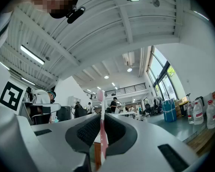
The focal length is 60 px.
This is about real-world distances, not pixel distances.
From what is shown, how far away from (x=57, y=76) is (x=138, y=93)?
23.094ft

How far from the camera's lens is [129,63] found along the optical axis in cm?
503.3

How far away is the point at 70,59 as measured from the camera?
59.91 inches

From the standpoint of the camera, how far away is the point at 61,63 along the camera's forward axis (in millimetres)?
1735

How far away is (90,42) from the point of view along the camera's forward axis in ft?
4.255

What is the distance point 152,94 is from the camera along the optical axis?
444.3 cm

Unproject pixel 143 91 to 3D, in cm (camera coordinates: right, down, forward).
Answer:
(395.2, 59.9, 555.3)

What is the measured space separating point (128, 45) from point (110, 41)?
0.507 meters

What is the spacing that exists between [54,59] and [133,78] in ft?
23.115

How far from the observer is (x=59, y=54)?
141.2cm

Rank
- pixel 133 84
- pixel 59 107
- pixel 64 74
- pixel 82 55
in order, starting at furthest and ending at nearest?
1. pixel 133 84
2. pixel 64 74
3. pixel 82 55
4. pixel 59 107

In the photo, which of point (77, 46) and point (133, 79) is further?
point (133, 79)

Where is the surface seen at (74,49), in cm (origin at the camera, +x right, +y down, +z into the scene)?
(-99.8, -114.8, 139.7)

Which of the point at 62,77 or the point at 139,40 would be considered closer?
the point at 139,40

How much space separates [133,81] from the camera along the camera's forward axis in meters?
6.224

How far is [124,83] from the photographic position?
649.4 centimetres

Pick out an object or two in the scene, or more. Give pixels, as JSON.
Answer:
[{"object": "toothbrush", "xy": [101, 120]}]

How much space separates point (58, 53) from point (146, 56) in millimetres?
5492
